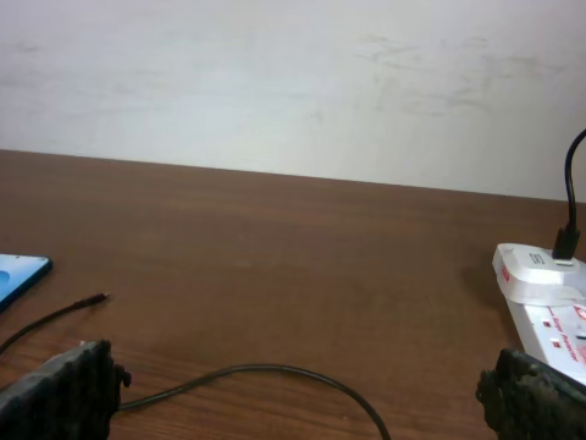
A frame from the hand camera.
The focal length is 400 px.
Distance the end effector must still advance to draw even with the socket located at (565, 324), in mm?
184 millimetres
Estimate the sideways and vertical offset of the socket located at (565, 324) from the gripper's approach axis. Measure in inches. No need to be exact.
right 8 inches / down 5 inches
